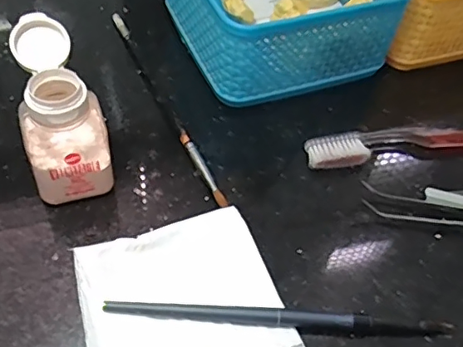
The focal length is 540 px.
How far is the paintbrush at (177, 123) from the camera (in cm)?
34.9
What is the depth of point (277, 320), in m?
0.259
